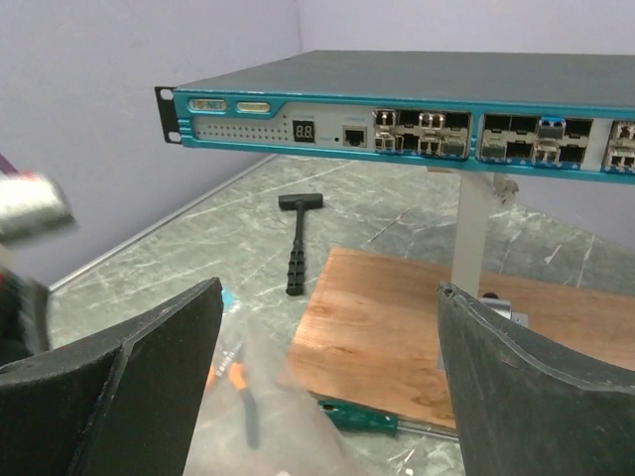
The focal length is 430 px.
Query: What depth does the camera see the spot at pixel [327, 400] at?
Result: 448 millimetres
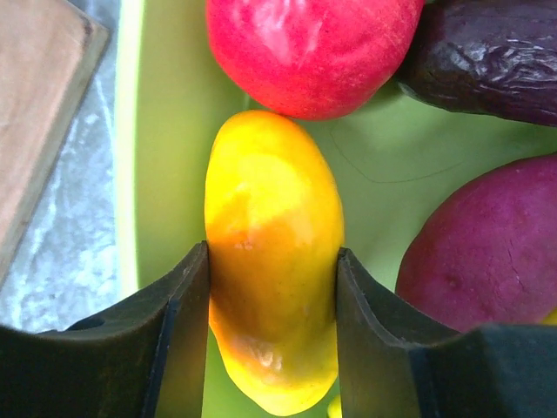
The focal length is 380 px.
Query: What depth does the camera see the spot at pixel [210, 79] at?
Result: 151 millimetres
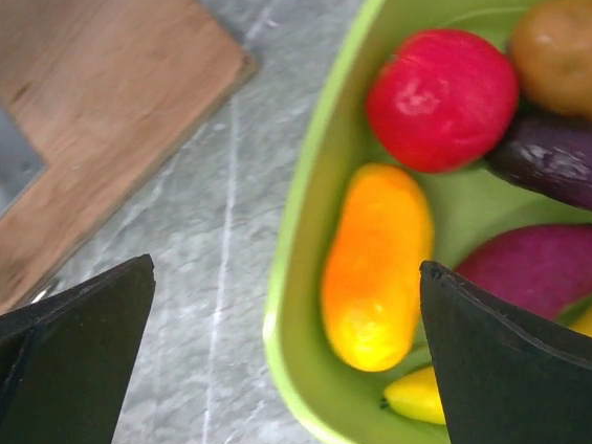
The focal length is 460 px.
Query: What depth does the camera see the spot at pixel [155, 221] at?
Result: 336 millimetres
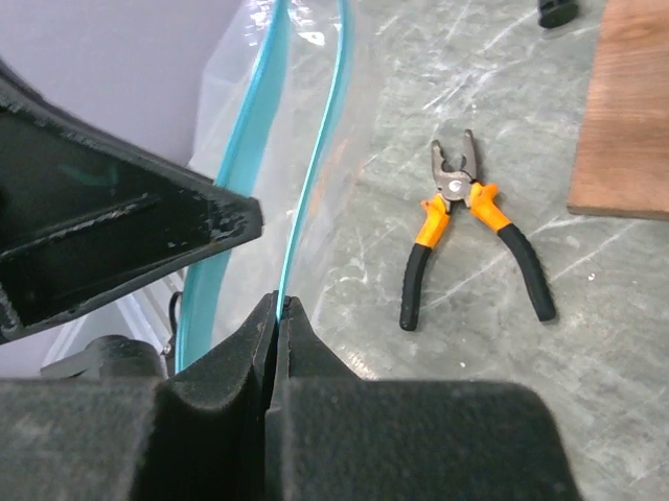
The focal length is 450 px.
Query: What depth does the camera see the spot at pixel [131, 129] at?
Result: 494 millimetres
